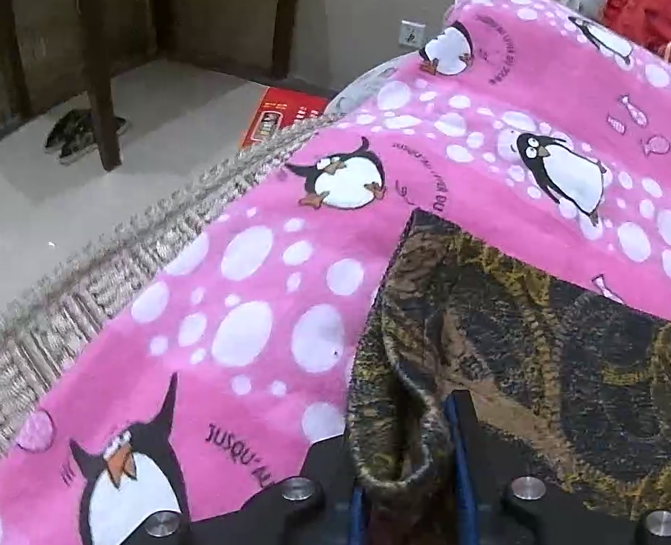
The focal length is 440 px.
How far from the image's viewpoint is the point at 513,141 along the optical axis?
0.201 metres

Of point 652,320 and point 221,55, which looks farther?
point 221,55

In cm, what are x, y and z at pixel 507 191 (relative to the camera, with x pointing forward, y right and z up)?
(18.1, 7.4, 3.6)

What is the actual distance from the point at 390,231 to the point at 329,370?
5.8 cm

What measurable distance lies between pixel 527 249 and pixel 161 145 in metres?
1.338

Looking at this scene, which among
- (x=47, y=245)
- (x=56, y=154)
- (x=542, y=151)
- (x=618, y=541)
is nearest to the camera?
(x=618, y=541)

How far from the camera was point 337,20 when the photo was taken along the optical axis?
53.87 inches

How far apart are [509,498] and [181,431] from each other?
0.269ft

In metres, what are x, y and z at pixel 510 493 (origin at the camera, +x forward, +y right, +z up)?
(0.070, 0.031, -0.041)

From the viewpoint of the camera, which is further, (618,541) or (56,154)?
(56,154)

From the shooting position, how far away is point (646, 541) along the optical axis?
49 millimetres

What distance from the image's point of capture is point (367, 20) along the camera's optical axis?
4.306ft

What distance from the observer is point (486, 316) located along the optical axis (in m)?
0.141

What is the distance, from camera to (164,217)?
16.9 cm

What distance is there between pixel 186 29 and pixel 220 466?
79.68 inches

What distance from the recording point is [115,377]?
0.115 meters

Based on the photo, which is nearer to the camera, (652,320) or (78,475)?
(78,475)

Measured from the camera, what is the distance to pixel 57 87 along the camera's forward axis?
142.6cm

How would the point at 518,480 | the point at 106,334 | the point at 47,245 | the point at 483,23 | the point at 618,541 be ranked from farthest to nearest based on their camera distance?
the point at 47,245
the point at 483,23
the point at 106,334
the point at 518,480
the point at 618,541

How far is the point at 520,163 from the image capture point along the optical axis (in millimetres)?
193

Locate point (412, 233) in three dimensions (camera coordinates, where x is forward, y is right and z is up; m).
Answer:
(0.148, 0.026, 0.013)

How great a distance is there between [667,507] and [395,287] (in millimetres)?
116

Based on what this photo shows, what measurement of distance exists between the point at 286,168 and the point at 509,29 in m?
0.171
